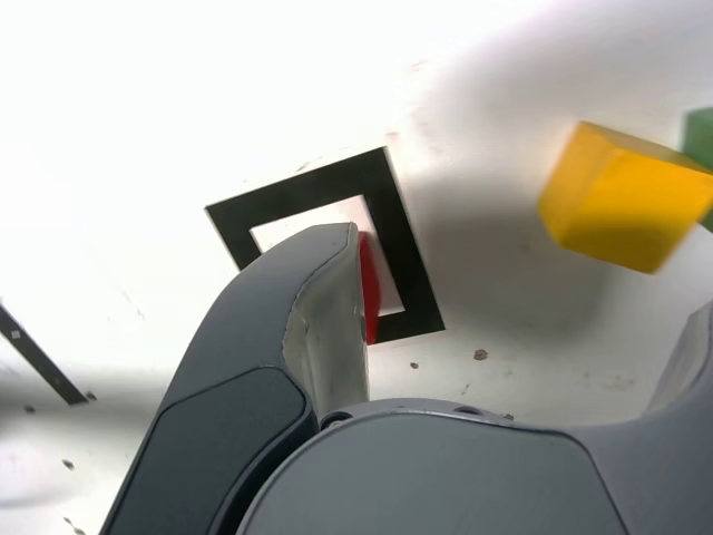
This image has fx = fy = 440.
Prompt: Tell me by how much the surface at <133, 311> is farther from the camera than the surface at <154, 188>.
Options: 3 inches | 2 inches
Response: 2 inches

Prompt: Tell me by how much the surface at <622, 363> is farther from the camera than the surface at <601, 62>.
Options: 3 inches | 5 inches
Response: 3 inches

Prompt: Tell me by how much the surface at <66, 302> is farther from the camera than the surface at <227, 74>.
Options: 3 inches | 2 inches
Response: 3 inches

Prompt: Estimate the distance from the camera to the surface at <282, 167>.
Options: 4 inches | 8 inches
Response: 8 inches

